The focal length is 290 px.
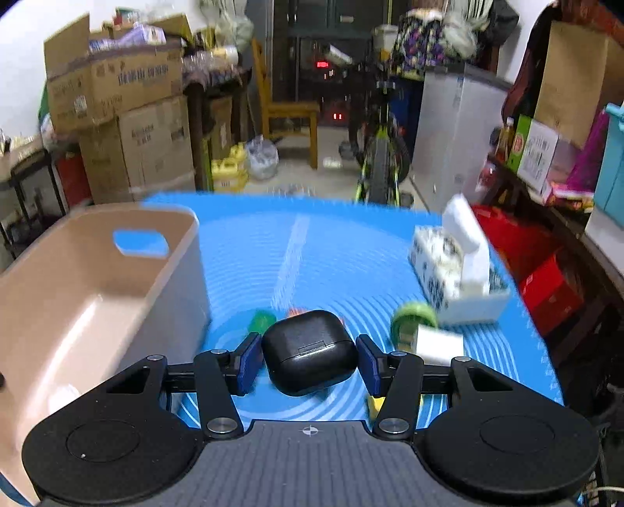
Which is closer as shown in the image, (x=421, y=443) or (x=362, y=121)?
(x=421, y=443)

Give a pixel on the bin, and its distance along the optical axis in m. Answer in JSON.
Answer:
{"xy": [78, 296], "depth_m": 0.284}

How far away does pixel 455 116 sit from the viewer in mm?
1095

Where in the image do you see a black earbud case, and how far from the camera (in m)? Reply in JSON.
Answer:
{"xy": [310, 357], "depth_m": 0.120}

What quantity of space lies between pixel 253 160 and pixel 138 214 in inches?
59.09

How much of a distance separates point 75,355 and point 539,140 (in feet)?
3.929

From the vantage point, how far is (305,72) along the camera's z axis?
2468 mm

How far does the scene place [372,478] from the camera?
0.138 feet

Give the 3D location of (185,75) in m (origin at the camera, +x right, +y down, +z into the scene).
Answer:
(-0.506, -0.796, 0.897)

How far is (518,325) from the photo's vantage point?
0.306 metres

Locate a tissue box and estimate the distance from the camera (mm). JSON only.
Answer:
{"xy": [456, 269], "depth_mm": 303}

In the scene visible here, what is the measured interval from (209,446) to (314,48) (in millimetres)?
3205

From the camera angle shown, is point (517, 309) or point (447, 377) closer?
point (447, 377)

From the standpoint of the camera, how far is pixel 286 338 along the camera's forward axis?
128 mm

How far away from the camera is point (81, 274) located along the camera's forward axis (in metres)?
0.287

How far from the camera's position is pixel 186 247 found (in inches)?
8.39

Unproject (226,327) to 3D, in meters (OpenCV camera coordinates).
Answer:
(-0.091, 0.057, 0.299)

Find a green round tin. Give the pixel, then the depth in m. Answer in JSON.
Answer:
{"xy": [413, 318], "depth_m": 0.264}

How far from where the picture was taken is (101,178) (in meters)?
0.790

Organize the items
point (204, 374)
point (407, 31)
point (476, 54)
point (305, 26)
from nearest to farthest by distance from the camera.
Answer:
point (204, 374) < point (476, 54) < point (407, 31) < point (305, 26)

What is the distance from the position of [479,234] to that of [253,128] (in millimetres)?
1850

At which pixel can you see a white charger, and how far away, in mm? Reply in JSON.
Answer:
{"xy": [439, 345], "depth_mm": 231}

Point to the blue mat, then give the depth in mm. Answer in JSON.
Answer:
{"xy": [312, 257], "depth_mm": 397}
